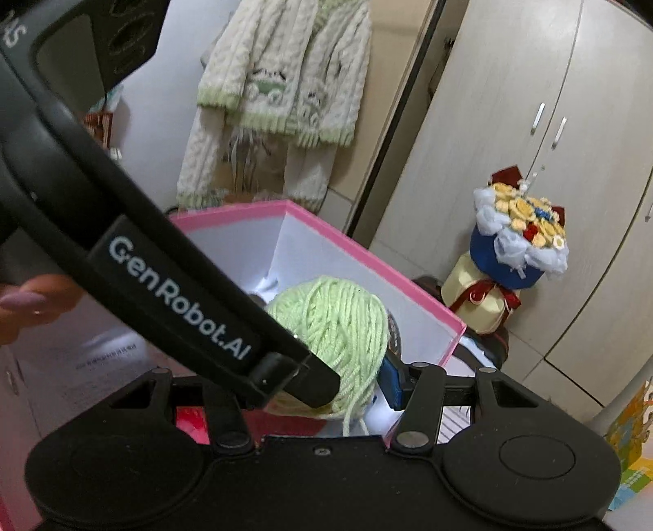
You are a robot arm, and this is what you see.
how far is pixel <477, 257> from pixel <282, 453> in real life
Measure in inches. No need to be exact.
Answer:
27 in.
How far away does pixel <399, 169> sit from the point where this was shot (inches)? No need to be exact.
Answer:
39 in.
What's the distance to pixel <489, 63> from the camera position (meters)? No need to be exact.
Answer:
0.61 m.
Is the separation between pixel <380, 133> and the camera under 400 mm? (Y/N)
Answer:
N.
